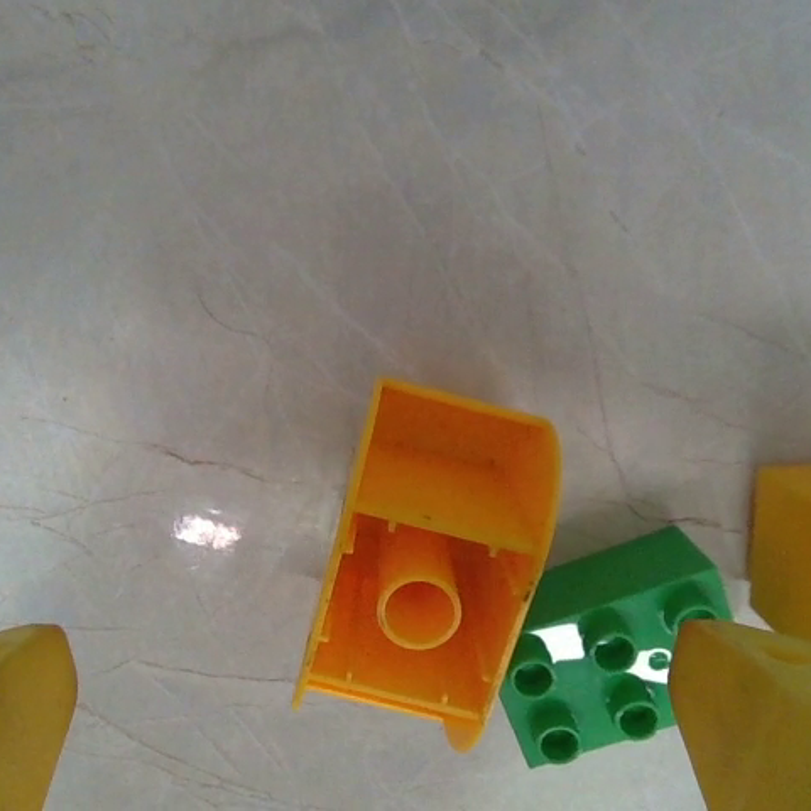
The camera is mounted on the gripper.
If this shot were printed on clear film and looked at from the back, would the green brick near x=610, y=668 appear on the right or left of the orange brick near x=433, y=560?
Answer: Left
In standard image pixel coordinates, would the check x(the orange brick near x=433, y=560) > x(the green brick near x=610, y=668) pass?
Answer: No
